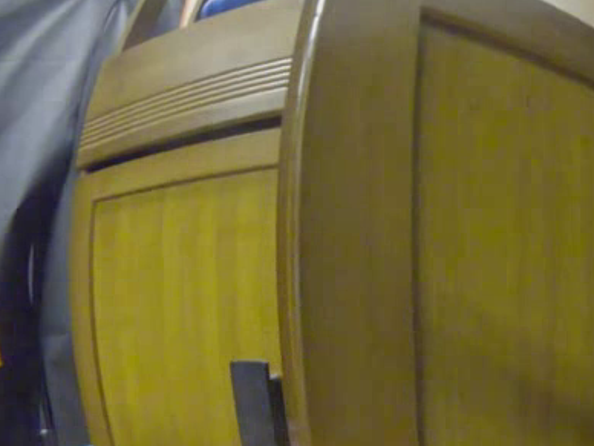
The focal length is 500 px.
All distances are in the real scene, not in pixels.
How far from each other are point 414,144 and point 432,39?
0.145 ft

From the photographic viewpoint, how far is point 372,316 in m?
0.127

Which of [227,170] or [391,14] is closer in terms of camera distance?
[391,14]

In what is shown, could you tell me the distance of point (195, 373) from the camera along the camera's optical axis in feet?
1.150

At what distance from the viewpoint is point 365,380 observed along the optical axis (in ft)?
0.402

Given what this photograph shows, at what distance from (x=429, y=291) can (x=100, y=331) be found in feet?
1.111

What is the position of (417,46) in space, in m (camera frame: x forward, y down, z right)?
(0.145, -0.064, 0.031)

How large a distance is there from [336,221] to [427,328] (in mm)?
48

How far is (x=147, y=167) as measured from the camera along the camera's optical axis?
0.392 m

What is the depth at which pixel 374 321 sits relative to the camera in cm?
12.7

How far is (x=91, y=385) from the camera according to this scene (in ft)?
1.270

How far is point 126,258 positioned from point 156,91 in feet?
0.512

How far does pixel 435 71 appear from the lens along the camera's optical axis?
15.0cm

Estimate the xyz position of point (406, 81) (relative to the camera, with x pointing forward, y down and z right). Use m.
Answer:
(0.141, -0.049, 0.028)

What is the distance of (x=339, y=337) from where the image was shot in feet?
0.399

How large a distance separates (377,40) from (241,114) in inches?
9.62

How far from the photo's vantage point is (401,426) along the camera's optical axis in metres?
0.124

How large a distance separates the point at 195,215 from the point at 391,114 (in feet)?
0.821

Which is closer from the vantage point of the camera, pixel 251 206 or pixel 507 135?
pixel 507 135

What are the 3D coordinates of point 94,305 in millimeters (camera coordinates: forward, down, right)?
(398, 63, -181)

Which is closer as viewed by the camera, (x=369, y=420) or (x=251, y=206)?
(x=369, y=420)
